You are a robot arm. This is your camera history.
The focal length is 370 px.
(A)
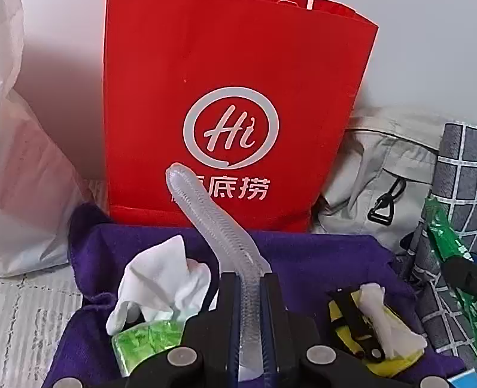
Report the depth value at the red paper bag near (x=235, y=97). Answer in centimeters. 30.1
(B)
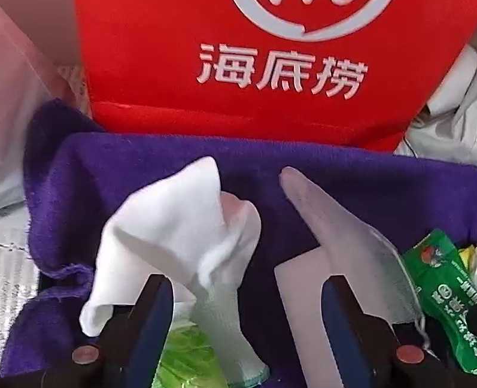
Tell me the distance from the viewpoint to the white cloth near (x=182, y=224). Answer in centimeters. 16.9
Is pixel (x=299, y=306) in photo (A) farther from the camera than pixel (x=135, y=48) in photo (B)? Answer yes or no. yes
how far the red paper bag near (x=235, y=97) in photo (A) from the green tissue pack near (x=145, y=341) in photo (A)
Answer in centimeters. 21.1
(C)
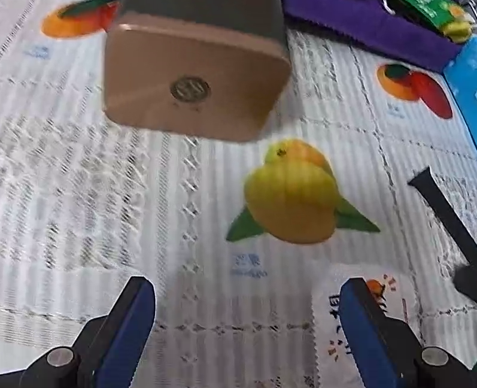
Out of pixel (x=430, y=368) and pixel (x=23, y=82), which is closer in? pixel (x=430, y=368)
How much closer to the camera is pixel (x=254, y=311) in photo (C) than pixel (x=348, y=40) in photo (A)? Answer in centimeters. 13.1
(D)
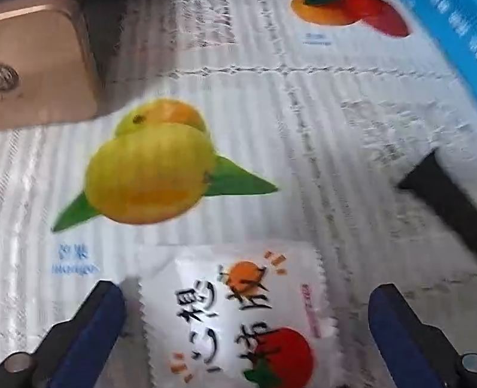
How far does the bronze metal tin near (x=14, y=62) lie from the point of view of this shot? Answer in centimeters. 12.1
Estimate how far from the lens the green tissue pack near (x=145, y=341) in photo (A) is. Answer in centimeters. 26.7
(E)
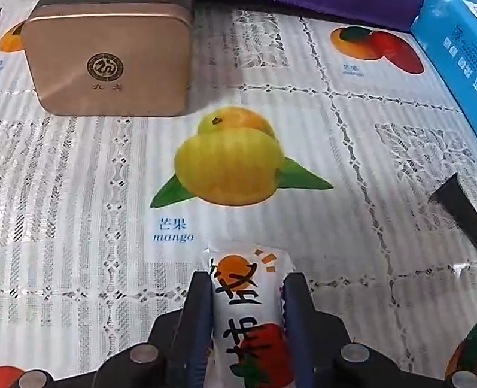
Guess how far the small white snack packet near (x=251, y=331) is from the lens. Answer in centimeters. 10.5
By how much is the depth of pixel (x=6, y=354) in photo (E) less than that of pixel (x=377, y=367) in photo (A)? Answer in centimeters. 18.7
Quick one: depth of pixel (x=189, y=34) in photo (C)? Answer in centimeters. 13.5
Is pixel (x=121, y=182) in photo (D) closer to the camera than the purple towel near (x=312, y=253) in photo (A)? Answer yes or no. yes
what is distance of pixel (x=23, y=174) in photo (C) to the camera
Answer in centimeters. 15.1
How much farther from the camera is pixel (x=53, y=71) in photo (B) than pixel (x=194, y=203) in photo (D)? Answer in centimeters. 7.1
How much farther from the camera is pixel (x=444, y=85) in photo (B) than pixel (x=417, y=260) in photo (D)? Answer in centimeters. 11.8
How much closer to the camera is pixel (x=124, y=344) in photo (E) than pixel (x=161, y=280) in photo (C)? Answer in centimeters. 2.1
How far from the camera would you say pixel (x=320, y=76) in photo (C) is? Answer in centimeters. 24.1
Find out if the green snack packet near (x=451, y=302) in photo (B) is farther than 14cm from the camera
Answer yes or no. yes
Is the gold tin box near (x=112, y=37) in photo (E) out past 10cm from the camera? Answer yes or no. yes
